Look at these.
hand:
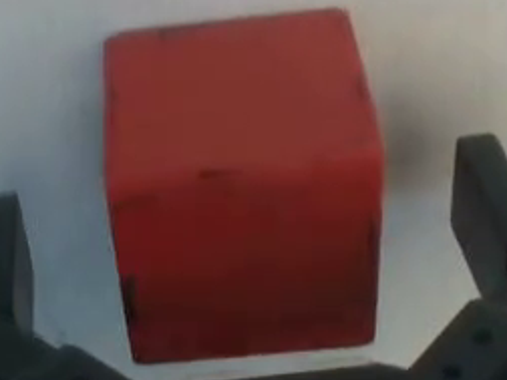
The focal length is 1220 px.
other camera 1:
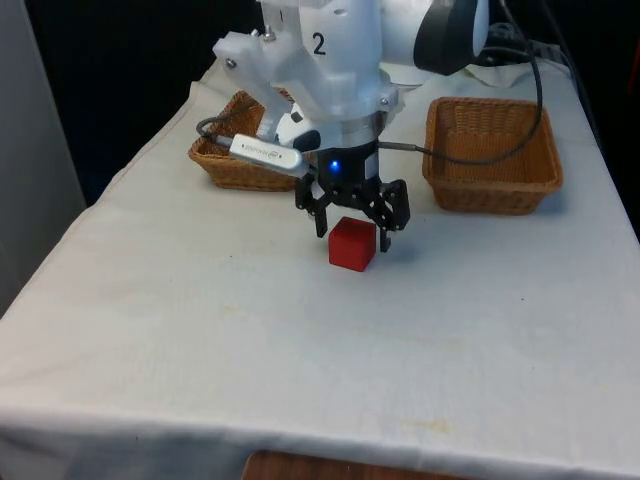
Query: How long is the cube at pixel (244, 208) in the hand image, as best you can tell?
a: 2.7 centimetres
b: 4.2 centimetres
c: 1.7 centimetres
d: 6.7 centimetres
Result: d
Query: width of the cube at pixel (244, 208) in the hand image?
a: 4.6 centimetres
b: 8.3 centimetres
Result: a
